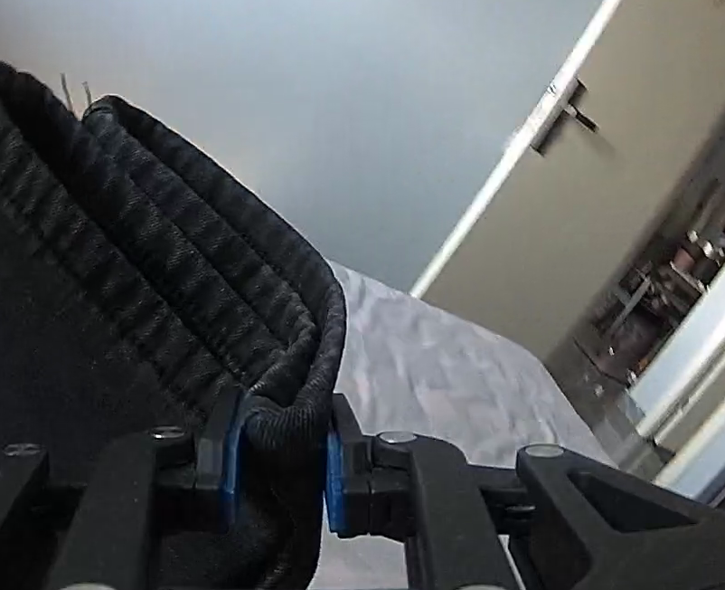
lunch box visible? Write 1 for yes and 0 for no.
0
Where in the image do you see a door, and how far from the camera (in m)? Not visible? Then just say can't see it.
(599, 111), 2.00 metres
